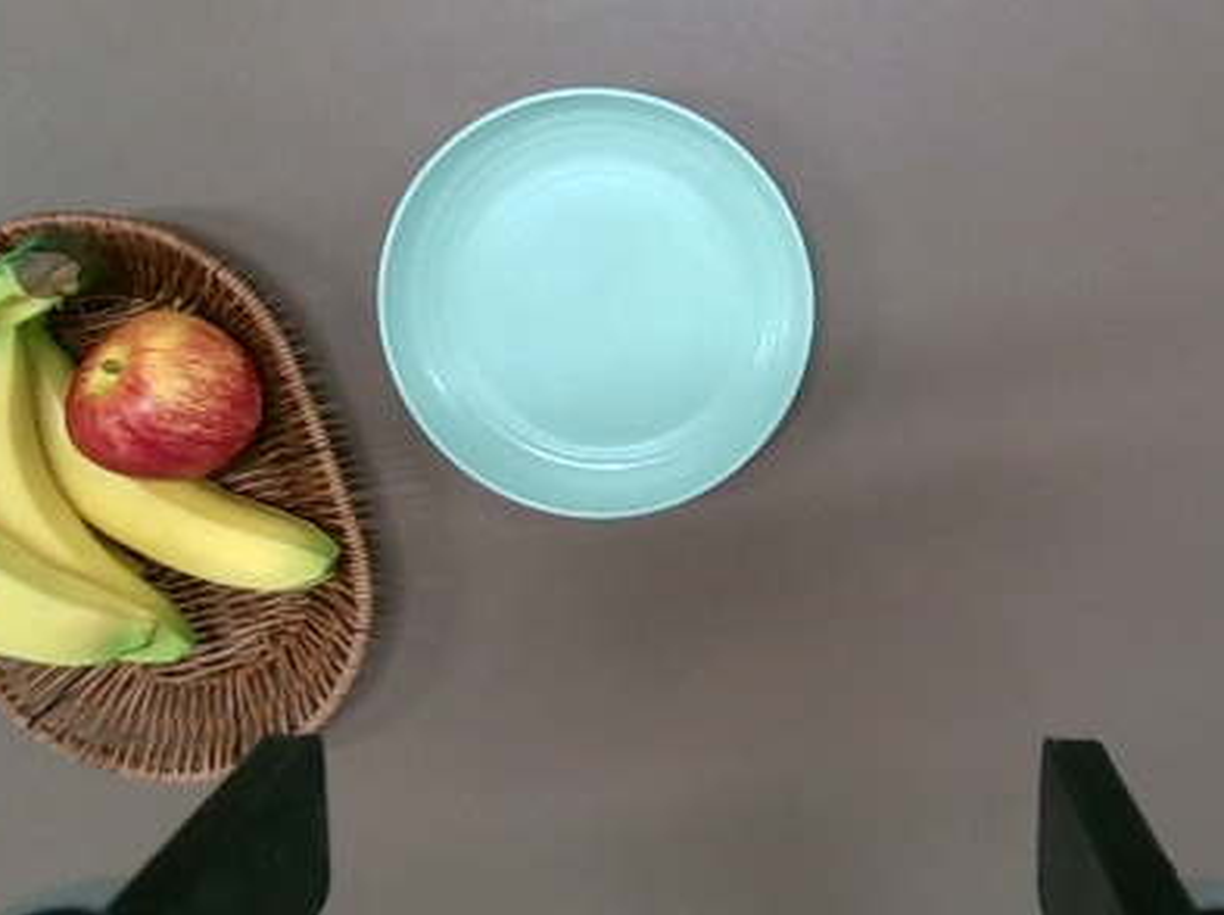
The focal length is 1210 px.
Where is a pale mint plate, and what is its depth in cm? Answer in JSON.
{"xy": [599, 294], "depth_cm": 56.0}
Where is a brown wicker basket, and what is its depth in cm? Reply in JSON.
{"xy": [272, 667], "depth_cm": 58.4}
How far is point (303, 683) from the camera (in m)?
0.575
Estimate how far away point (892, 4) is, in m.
0.541
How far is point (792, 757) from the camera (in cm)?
60.5
